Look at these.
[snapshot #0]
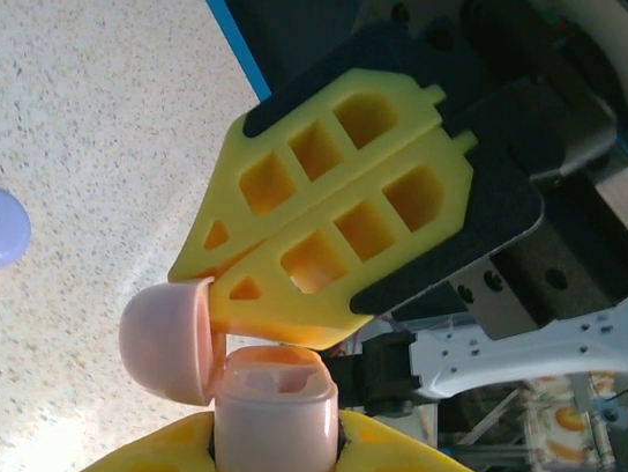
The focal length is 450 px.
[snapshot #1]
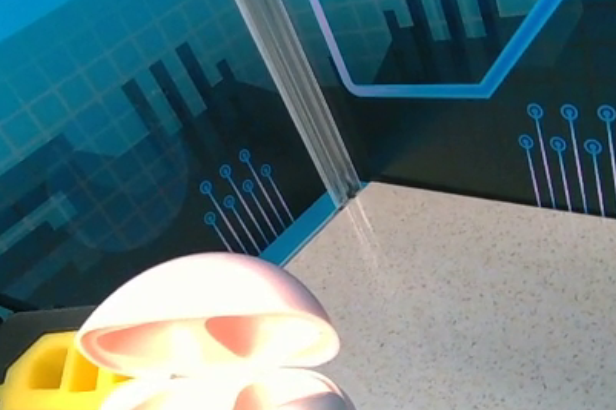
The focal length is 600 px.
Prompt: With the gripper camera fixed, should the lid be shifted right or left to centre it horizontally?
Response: right

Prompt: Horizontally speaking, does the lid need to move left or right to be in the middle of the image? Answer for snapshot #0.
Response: right

